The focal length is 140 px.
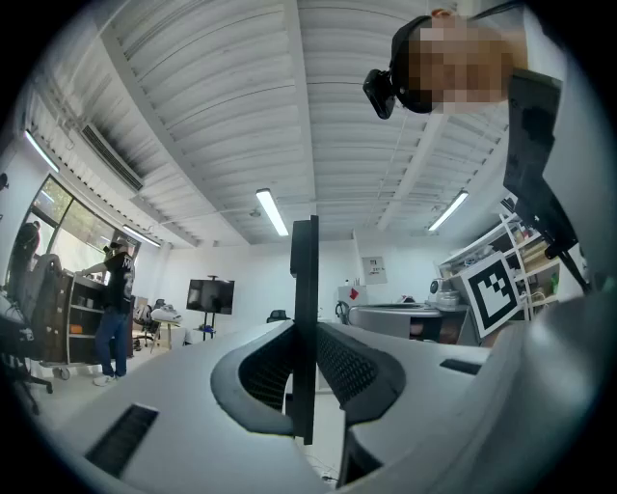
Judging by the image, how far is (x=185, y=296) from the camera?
3.094m

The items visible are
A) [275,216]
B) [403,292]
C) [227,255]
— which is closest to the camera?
[275,216]

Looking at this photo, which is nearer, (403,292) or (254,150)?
(254,150)

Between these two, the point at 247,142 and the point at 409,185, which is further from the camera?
the point at 409,185

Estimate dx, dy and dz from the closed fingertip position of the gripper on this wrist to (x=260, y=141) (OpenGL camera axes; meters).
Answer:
(-0.612, 1.353, -1.442)

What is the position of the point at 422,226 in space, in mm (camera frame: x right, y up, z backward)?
(3060, 493, -3306)

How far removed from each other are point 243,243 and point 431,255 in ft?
16.276

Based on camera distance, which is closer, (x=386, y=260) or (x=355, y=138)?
(x=355, y=138)

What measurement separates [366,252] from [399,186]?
59.80 inches

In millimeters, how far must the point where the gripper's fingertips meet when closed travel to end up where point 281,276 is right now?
3260

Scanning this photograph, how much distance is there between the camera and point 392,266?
292.7 cm

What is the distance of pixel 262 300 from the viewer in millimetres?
3011

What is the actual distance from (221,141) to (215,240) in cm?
313.0

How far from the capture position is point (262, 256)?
351.4cm

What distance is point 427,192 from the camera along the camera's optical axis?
2.319m

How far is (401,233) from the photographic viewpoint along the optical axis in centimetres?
334.2

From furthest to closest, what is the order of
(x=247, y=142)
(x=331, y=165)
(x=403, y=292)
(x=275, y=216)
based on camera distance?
(x=403, y=292), (x=275, y=216), (x=331, y=165), (x=247, y=142)

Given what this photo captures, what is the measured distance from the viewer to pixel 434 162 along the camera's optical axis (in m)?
1.728

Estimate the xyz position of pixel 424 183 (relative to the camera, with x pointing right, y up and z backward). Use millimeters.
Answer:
(2135, 1123, -2146)

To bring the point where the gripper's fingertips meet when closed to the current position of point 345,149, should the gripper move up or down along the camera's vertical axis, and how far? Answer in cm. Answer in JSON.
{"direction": "up", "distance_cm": 132.2}

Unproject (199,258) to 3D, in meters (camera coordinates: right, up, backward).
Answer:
(-3.178, -0.392, -3.615)

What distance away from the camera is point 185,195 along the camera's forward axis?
2.184 metres

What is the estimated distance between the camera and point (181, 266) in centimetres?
348.1

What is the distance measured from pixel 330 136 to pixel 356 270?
263.5cm

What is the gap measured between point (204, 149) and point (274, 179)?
3.617ft

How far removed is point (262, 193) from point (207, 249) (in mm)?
3150

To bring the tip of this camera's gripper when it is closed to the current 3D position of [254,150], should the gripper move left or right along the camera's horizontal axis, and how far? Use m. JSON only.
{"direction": "left", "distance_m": 0.732}
